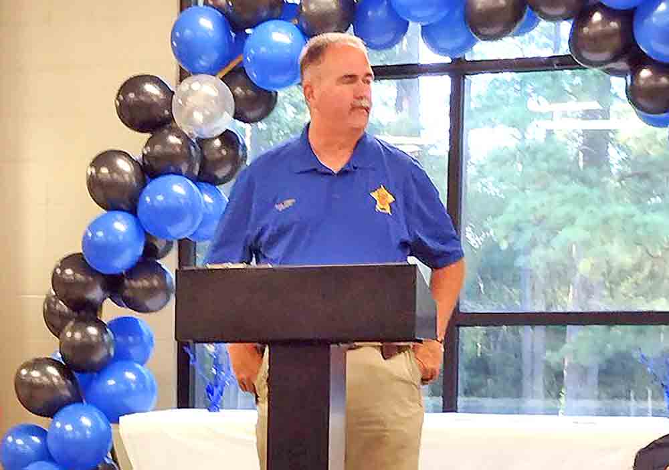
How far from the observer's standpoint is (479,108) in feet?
23.9

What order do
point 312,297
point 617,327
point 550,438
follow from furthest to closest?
1. point 617,327
2. point 550,438
3. point 312,297

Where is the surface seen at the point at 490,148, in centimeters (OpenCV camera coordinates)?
(61, -34, 723)

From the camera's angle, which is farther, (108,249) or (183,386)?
(183,386)

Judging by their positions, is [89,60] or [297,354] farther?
[89,60]

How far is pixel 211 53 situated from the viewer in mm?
6030

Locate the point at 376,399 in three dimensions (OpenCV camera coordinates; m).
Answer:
(0.07, 0.27, 2.99)

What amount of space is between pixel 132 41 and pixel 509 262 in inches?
72.6

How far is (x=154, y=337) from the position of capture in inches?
287

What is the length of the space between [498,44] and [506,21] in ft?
5.67

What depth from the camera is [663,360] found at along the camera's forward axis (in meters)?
6.71

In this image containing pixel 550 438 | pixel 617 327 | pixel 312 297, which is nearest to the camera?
pixel 312 297

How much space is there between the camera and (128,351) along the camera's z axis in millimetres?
6352

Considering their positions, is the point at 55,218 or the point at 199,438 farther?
the point at 55,218

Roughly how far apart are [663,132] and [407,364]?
4011 millimetres

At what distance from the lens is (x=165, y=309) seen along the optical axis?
7.48 meters

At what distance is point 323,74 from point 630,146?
3956mm

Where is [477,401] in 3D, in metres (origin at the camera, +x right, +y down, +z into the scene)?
(0.55, 0.64, 7.14)

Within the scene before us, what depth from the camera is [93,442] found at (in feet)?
19.6

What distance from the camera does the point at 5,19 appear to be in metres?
8.01

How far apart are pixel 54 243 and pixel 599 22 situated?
3184 millimetres

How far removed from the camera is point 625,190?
6.92m

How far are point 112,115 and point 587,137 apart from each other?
1983 mm
